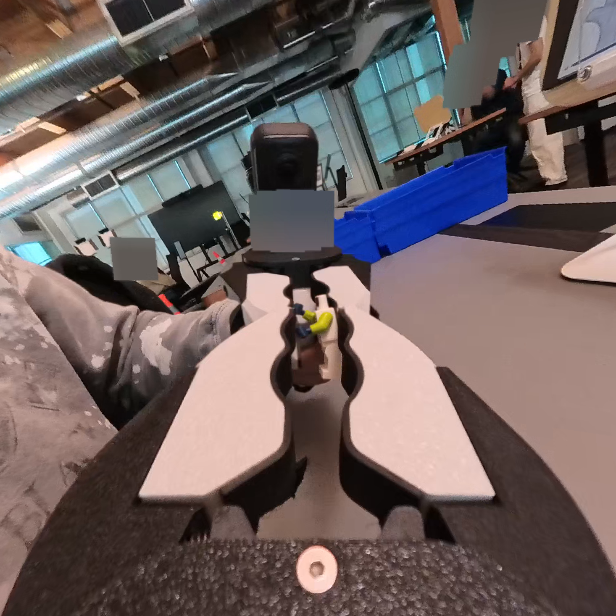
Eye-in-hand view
larger camera distance point column 534, row 132 or point column 611, row 215 ... point column 534, row 132
camera proximity point column 81, row 25 vs point column 97, row 47 ... point column 97, row 47
point column 188, row 445 camera distance (centimeters) ... 7
line length point column 81, row 25 to point column 97, row 47 (centimeters) ... 89
measured depth of point column 553, row 427 (centimeters) ... 20
Euclidean distance point column 553, row 427 to point column 611, row 215 (centimeters) ... 38
